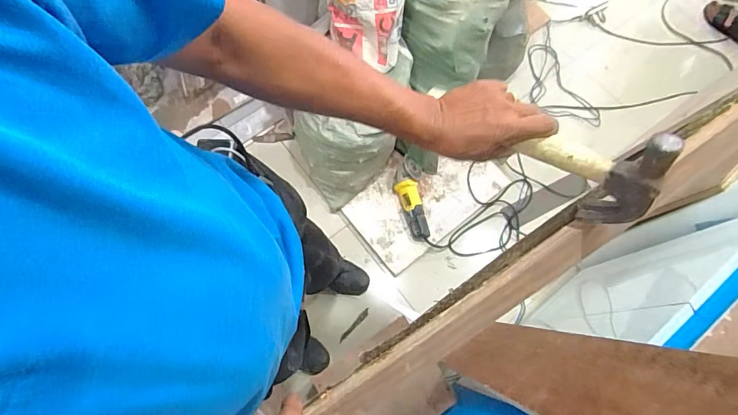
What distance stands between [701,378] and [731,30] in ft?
6.141

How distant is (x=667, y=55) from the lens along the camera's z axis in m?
1.661

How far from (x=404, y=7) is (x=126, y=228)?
1.057 meters

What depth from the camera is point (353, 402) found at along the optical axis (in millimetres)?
478

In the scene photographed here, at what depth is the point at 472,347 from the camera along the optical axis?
1.023 meters

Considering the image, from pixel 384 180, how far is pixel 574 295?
764 mm

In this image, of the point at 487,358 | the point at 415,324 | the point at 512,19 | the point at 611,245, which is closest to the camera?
the point at 415,324

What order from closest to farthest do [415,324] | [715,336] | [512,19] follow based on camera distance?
[415,324] < [715,336] < [512,19]

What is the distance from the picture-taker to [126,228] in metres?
0.207

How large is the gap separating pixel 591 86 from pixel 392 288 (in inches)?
46.37

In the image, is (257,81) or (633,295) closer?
(257,81)

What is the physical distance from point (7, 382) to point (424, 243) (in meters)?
1.308

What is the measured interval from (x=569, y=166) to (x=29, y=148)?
45.0 cm

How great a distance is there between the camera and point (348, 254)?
144.7cm

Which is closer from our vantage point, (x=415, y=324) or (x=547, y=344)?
(x=415, y=324)

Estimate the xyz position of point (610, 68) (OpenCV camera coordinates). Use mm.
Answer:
(1001, -576, 1697)

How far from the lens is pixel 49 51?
6.67 inches

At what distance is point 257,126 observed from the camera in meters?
1.584

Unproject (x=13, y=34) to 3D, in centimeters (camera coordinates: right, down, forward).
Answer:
(-13.3, -6.5, 15.4)

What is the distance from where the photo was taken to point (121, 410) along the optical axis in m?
0.225

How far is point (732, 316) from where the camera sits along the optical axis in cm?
59.8

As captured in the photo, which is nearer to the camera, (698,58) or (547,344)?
(547,344)

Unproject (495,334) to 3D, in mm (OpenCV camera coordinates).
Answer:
(317, 319, 1031)
